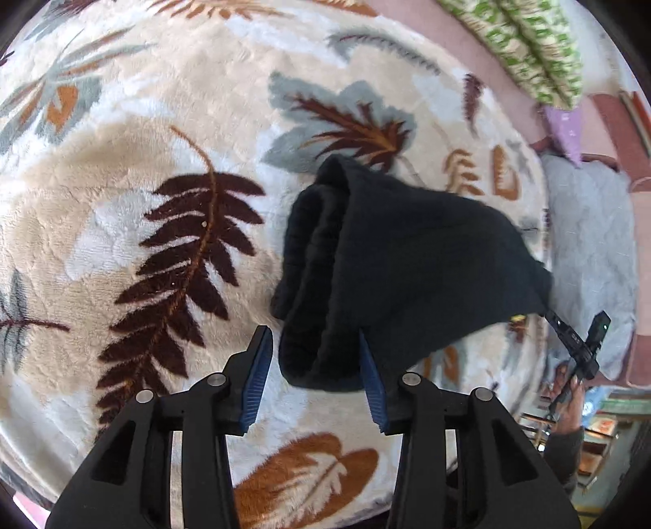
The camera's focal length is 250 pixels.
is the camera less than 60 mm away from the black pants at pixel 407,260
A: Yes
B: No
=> B: No
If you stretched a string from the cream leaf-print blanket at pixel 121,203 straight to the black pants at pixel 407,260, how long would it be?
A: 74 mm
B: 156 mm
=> B: 156 mm
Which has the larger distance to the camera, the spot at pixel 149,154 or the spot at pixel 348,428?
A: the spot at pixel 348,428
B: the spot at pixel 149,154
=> A: the spot at pixel 348,428
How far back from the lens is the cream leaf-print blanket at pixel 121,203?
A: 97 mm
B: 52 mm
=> A: 97 mm
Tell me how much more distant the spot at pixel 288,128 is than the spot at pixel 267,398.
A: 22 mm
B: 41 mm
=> A: 22 mm
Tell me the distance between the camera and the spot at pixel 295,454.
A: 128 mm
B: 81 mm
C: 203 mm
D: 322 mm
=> A: 128 mm
